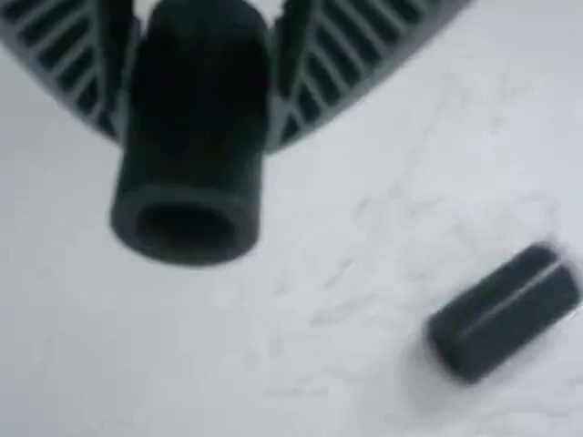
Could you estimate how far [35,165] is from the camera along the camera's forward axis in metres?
0.219

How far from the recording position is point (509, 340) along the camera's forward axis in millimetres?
204

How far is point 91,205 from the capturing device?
0.223m

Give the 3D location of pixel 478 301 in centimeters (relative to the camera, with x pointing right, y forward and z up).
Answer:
(9.6, 20.7, -4.5)

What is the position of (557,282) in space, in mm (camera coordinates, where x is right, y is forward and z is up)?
(129, 198, -34)

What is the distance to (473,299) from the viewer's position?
209mm

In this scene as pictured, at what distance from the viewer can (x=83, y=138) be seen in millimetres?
213

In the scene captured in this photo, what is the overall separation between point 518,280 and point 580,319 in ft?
0.170

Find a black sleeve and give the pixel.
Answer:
(192, 182)

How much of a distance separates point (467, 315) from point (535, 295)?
0.032 meters

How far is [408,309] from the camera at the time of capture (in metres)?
0.225

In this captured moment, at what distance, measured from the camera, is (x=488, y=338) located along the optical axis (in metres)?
0.203

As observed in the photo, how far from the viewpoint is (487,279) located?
0.212 metres
